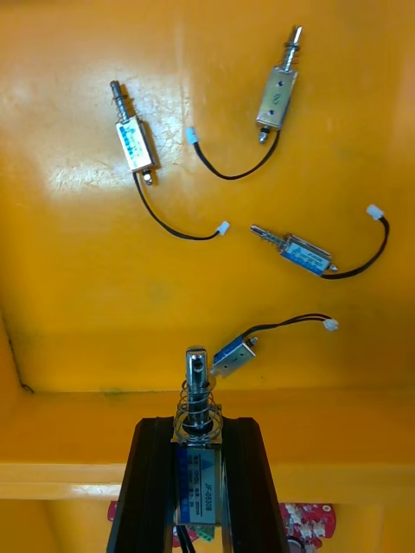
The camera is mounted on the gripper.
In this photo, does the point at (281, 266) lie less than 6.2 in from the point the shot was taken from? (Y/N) N
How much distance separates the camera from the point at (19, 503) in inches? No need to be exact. 11 in
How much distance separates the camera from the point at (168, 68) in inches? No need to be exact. 8 in
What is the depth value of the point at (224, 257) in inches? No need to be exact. 9 in
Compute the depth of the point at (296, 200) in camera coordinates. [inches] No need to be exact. 8 in
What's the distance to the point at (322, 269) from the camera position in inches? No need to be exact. 8 in
